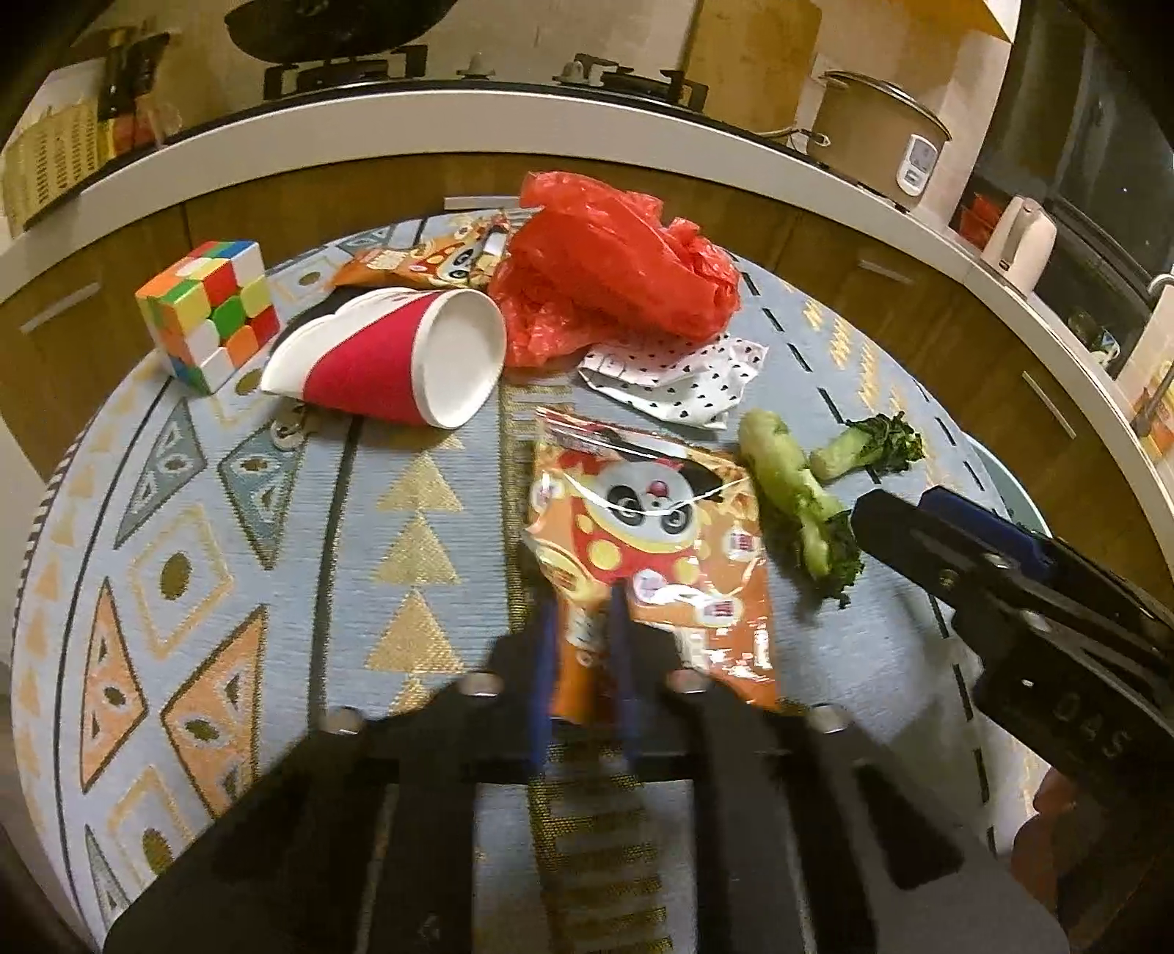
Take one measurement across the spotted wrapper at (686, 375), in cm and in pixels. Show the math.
Real span ≈ 7.1 cm
Edge pixels: (586, 356), (747, 387)
Apparent span = sqrt((747 - 586)^2 + (387 - 356)^2) = 164 px
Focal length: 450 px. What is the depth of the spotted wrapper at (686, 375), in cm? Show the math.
Distance = focal length * real span / apparent span = 450 * 7.1 / 164 = 19.5 cm
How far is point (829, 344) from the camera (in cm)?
26.3
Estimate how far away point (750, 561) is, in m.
0.145
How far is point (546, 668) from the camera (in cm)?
8.8
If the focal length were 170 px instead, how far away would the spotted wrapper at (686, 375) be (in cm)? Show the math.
Distance = focal length * real span / apparent span = 170 * 7.1 / 164 = 7.4 cm
